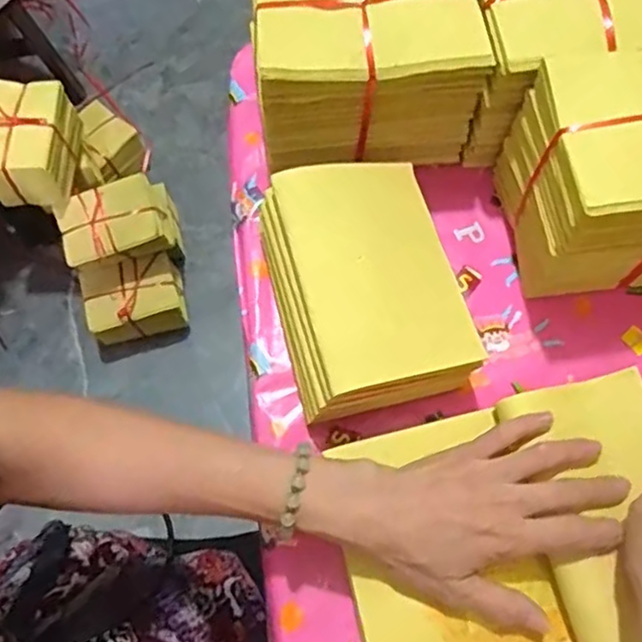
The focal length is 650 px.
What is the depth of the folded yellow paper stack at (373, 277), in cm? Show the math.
Edges: (336, 164), (396, 405)
Physical size: about 18.0 cm
Apparent size = sqrt((396 - 336)^2 + (405 - 164)^2) = 248 px
Distance from the camera = focal length * physical size / apparent size = 650 * 18.0 / 248 = 47.2 cm
